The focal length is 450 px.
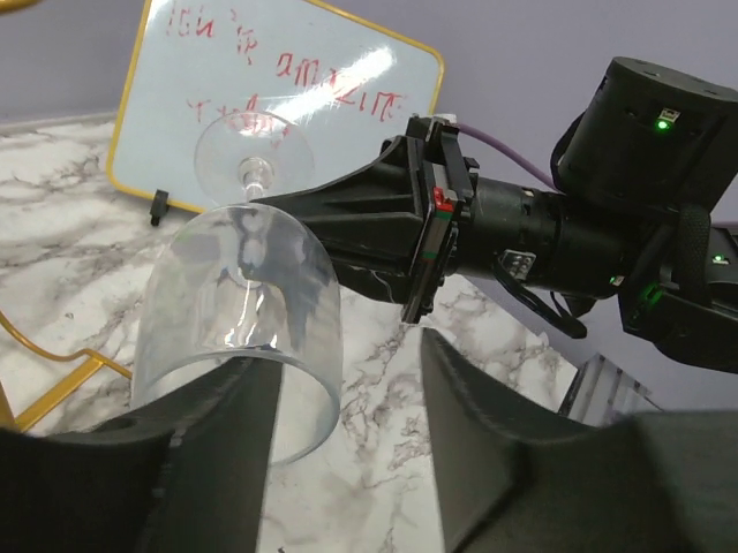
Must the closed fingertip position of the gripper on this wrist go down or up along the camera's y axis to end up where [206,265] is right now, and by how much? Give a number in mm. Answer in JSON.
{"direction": "up", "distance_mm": 24}

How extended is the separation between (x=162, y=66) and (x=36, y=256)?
24.5 cm

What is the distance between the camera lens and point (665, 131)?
0.195m

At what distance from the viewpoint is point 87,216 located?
494 millimetres

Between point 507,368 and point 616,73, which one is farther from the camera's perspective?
point 507,368

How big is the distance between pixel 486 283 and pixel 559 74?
303mm

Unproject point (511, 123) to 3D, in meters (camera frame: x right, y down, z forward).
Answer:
(0.188, -0.215, 0.610)

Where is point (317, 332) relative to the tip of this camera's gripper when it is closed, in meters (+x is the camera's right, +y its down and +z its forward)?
(-0.011, -0.002, -0.001)

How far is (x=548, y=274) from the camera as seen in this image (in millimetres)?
246

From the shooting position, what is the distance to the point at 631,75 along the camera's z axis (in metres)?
0.193

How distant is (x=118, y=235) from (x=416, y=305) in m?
0.400

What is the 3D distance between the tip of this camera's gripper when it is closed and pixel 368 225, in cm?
7.2

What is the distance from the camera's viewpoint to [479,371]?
0.105 metres

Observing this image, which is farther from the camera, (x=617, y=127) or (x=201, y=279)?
(x=617, y=127)

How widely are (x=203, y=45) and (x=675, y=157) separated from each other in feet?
1.637

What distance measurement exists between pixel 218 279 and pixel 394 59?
1.660ft

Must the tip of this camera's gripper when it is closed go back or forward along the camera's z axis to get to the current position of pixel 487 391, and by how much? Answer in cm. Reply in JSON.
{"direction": "back", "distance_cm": 5.7}

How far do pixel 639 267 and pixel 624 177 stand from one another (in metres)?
0.056

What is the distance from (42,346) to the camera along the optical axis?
14.94 inches

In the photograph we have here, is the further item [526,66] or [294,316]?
[526,66]

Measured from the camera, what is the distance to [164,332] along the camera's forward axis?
0.435 ft

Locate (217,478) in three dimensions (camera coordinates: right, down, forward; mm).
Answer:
(-29, 36, 83)

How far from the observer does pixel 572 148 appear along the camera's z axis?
0.736ft

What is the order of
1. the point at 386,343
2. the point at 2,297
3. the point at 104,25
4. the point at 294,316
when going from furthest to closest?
the point at 104,25, the point at 386,343, the point at 2,297, the point at 294,316

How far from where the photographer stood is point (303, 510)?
36.9 cm

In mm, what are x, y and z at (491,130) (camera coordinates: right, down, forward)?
(166, -211, 628)

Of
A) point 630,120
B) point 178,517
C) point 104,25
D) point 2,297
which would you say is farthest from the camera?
point 104,25
